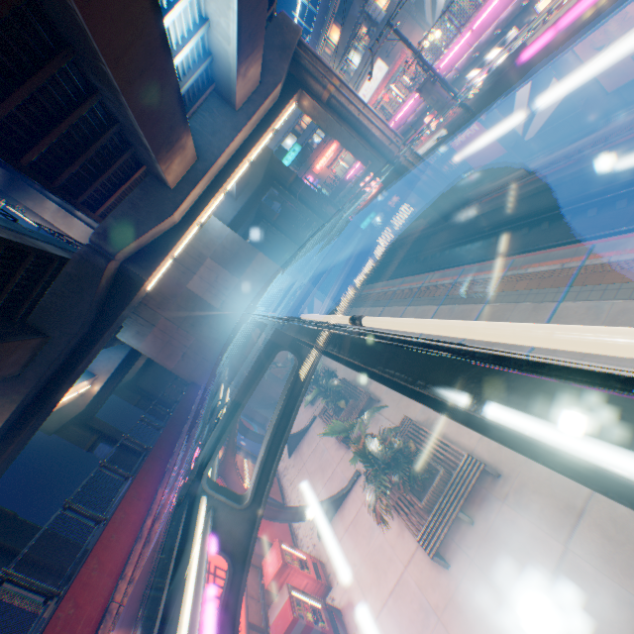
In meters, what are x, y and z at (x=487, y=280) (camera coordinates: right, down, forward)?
(7.37, -1.56, 13.67)

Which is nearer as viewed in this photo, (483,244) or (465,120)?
(465,120)

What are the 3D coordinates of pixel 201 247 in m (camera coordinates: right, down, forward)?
(-9.49, -5.74, 26.06)

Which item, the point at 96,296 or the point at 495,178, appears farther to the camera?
the point at 495,178

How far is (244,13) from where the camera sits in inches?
457

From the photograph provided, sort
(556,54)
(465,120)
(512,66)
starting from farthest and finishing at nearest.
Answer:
(465,120), (512,66), (556,54)

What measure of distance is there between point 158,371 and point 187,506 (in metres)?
44.9

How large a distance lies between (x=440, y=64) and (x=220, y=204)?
68.0ft

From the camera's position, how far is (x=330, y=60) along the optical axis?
37.3 meters

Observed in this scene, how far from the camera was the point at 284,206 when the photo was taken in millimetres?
50250

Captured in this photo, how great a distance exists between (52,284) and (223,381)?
11.1m

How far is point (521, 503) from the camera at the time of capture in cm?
732

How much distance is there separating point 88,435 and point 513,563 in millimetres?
32682

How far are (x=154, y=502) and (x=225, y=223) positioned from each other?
25.0 m

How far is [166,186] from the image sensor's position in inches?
628

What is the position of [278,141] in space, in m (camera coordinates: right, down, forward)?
(-5.99, -27.60, 49.75)

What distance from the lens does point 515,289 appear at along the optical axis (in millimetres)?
11906

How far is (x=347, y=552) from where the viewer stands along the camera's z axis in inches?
425

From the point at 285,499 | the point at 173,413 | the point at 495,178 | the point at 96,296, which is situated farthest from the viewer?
the point at 495,178

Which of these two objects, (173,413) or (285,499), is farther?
(173,413)

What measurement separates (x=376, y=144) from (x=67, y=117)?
1578cm

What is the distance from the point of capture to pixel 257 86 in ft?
55.9

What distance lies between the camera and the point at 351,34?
1257 inches
